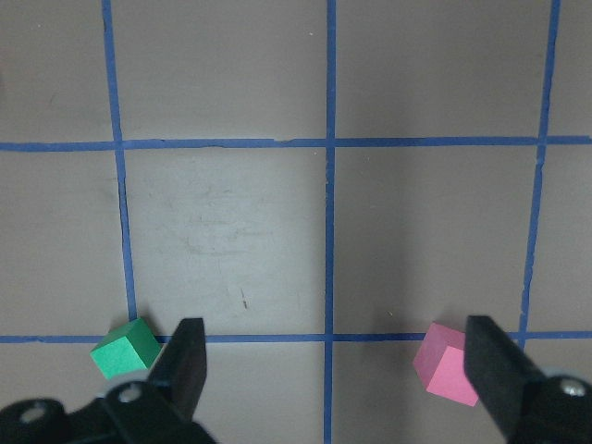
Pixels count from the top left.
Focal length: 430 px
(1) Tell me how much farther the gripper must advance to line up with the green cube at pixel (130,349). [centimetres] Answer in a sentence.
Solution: Along the tool axis, the green cube at pixel (130,349) sits beyond the tool tip by 28.7cm.
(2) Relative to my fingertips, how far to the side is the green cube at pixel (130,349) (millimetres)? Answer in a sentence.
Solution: Measured left/right from the fingertips, the green cube at pixel (130,349) sits 209mm left.
